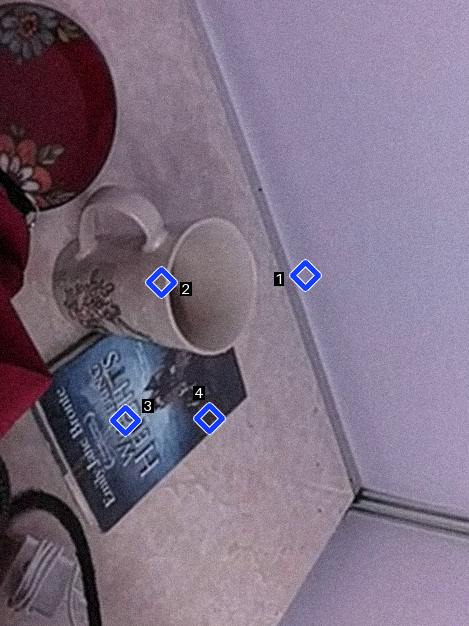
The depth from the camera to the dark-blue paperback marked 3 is 522 mm.
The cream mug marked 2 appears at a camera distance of 391 mm.
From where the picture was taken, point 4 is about 606 mm away.
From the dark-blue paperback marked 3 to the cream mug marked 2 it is 176 mm.
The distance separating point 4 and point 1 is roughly 239 mm.
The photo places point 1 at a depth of 758 mm.
